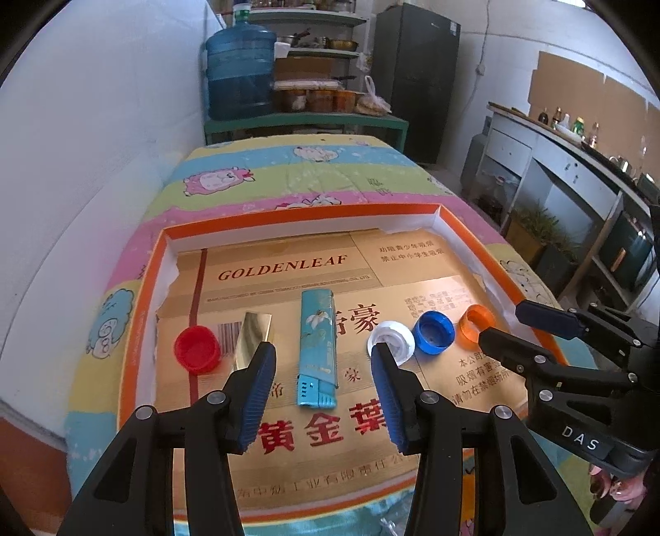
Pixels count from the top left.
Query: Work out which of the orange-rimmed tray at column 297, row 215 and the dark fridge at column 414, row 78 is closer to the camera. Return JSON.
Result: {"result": "orange-rimmed tray"}
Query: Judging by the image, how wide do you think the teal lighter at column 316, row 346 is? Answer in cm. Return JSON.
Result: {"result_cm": 2.3}
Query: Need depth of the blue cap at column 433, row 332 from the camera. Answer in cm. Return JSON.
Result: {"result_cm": 17.0}
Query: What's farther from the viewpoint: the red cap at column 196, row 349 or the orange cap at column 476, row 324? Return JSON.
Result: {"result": "orange cap"}
